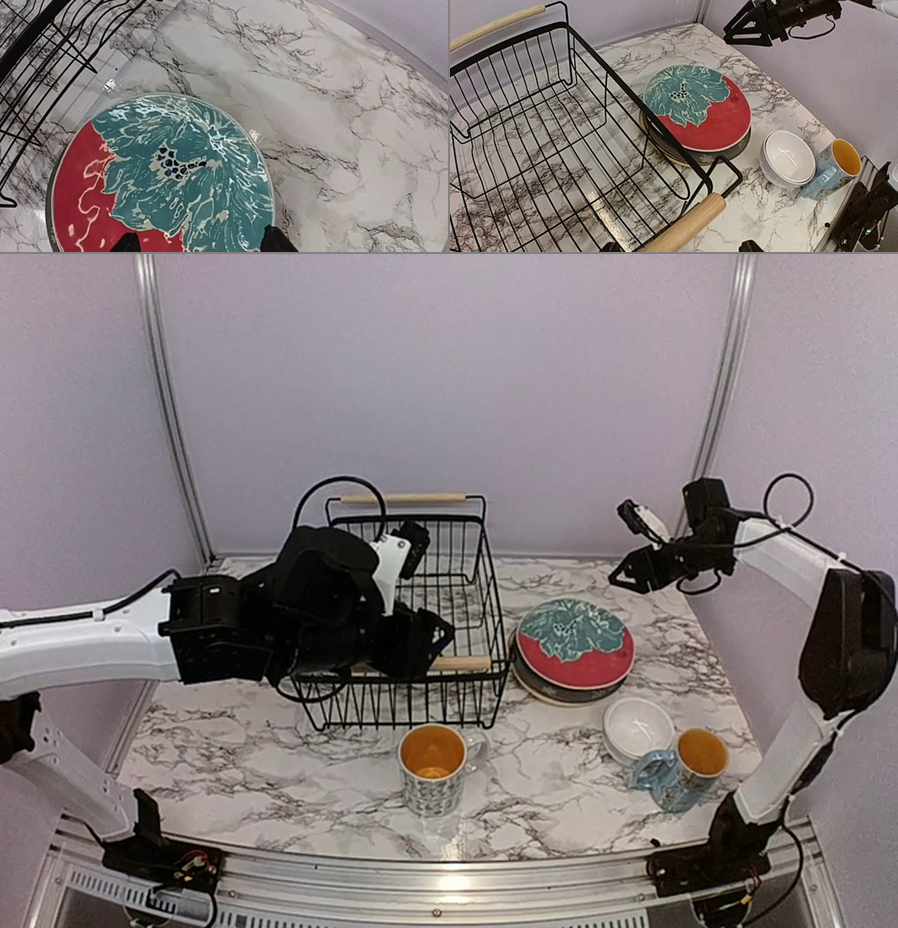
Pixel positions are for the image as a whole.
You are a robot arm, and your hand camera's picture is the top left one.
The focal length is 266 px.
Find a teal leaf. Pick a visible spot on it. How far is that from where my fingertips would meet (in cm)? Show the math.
Where the fingertips would meet: at (201, 242), depth ≈ 9.4 cm
Teal leaf: at (162, 189), depth ≈ 23.4 cm
Forward = object depth − fingertip depth = 23.4 − 9.4 = 14.0 cm
Right of the fingertips ≈ -3.2 cm
Down from the fingertips ≈ 2.1 cm
Distance = √(forward² + right² + down²) = √(14.0² + (-3.2)² + 2.1²) = 14.5 cm
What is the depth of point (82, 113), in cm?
33.0
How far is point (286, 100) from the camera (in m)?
0.30
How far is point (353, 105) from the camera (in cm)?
28.2
